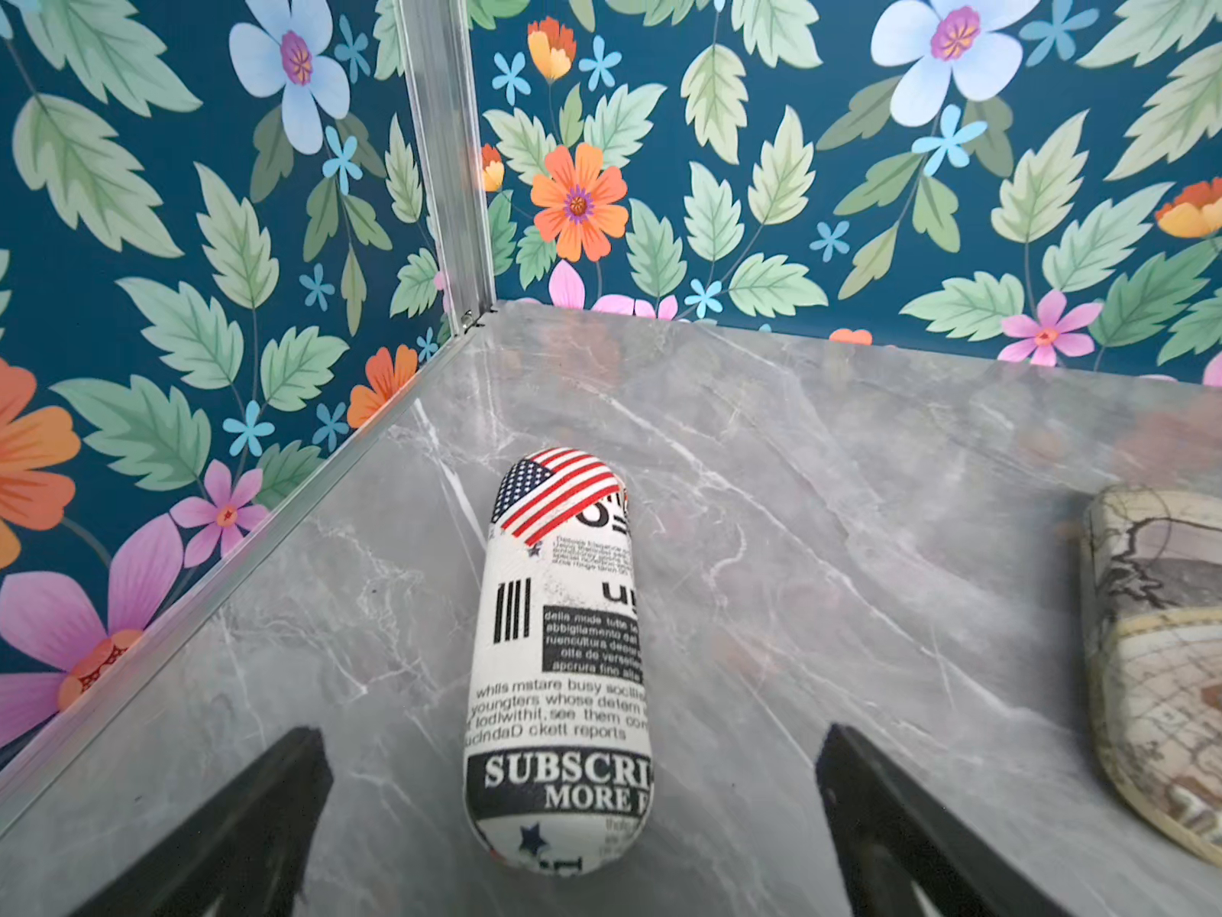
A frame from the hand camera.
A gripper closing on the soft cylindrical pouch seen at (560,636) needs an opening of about 56 mm.
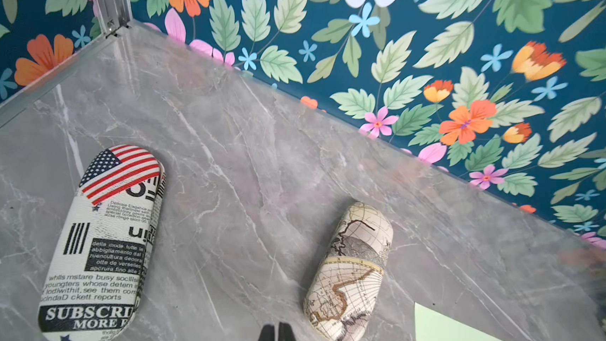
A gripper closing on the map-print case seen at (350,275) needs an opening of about 64 mm.
